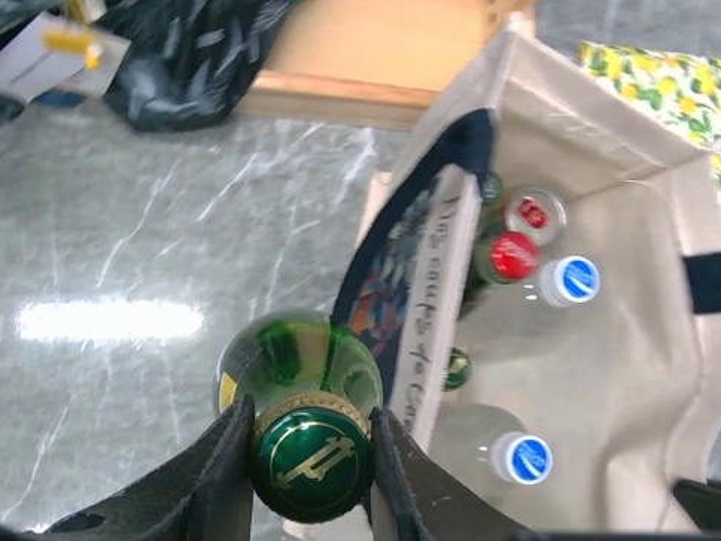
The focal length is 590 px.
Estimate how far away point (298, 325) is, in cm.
20.0
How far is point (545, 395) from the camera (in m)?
0.47
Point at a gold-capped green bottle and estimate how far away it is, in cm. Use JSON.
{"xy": [309, 374], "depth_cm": 18.1}
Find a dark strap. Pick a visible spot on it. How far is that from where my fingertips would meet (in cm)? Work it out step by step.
Where the fingertips would meet: at (318, 417), depth ≈ 14.9 cm
Dark strap: at (717, 273), depth ≈ 33.9 cm
Ahead = object depth − fingertip depth = 33.9 − 14.9 = 19.0 cm
Right of the fingertips ≈ 22.6 cm
Down from the fingertips ≈ -6.1 cm
Distance = √(ahead² + right² + down²) = √(19.0² + 22.6² + (-6.1)²) = 30.1 cm
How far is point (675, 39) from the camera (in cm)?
65.4
